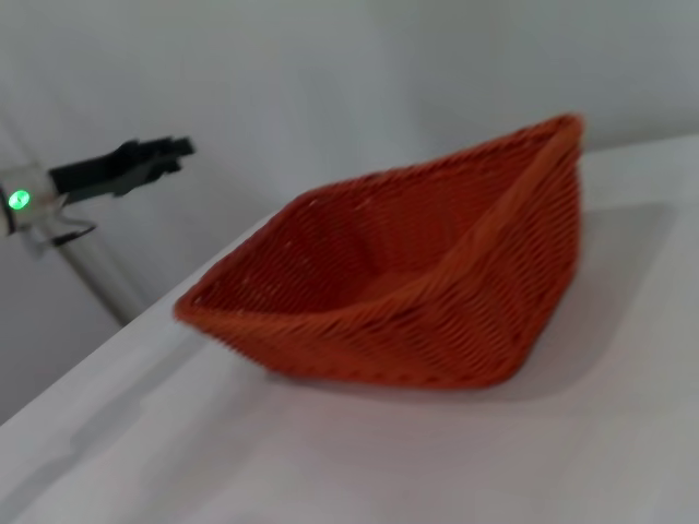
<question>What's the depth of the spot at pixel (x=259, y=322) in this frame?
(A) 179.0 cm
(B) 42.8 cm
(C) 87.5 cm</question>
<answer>(B) 42.8 cm</answer>
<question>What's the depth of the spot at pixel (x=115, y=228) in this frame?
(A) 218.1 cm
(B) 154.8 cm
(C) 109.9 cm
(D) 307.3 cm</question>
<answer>(B) 154.8 cm</answer>
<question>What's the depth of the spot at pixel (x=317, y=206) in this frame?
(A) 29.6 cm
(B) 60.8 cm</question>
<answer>(B) 60.8 cm</answer>
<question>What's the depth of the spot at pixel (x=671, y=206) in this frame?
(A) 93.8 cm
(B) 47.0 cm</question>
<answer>(B) 47.0 cm</answer>
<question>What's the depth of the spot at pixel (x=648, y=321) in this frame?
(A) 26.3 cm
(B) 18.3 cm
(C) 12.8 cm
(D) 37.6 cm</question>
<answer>(D) 37.6 cm</answer>
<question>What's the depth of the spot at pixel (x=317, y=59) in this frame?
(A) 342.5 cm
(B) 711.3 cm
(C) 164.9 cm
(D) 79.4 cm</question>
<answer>(D) 79.4 cm</answer>
